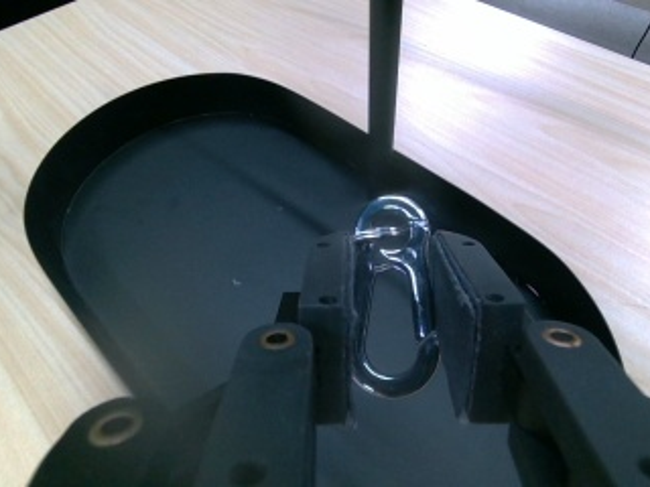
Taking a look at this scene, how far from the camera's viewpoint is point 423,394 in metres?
0.18

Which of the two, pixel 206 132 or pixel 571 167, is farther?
pixel 206 132

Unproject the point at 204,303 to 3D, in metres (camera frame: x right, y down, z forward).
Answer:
(-0.057, 0.028, 0.212)

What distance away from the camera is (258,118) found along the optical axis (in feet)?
0.94

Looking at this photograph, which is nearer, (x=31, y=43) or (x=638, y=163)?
(x=638, y=163)

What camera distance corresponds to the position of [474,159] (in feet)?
0.84

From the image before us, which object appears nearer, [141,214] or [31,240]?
[31,240]

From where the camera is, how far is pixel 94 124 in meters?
0.26

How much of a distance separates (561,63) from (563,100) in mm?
43

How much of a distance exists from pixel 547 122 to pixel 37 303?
303 millimetres

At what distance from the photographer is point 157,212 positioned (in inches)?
9.78

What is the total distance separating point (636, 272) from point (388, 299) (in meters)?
0.12

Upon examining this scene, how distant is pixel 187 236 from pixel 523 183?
186mm

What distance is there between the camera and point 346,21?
1.169 ft

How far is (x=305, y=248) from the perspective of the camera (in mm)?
225

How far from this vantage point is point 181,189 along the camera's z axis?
256 millimetres

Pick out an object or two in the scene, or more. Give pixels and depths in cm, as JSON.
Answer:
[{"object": "thin black post", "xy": [384, 70], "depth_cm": 17.7}, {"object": "silver snap hook", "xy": [391, 299], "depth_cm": 20.4}]

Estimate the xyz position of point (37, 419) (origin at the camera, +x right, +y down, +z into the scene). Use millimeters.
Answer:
(-118, 72, 189)
